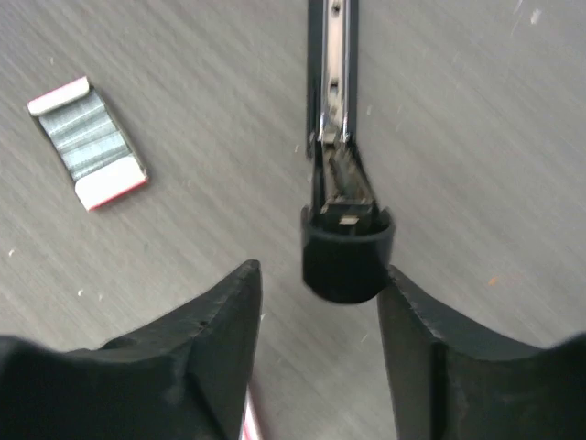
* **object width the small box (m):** 0.037
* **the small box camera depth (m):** 0.227
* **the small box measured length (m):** 0.073
